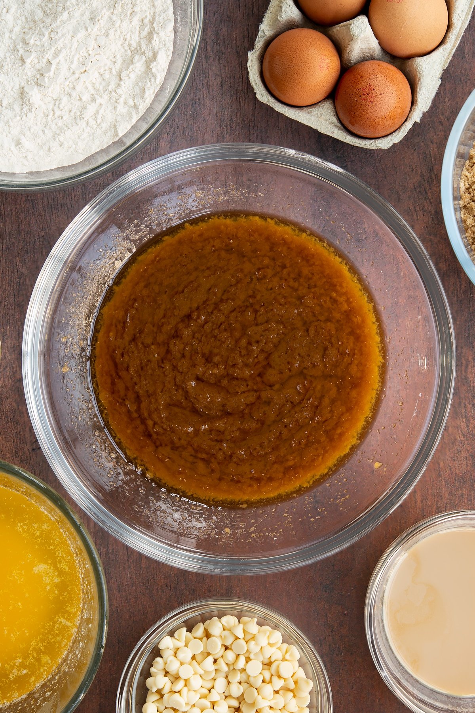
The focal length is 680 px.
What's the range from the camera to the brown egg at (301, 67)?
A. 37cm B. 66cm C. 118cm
A.
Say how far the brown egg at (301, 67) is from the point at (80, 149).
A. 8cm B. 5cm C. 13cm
C.
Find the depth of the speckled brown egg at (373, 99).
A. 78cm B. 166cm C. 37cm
C.
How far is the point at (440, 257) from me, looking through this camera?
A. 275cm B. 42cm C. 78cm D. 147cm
B.
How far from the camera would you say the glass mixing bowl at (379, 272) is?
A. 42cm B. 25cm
A.
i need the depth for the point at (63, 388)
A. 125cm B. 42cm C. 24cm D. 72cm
B.
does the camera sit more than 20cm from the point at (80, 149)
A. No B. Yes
B.
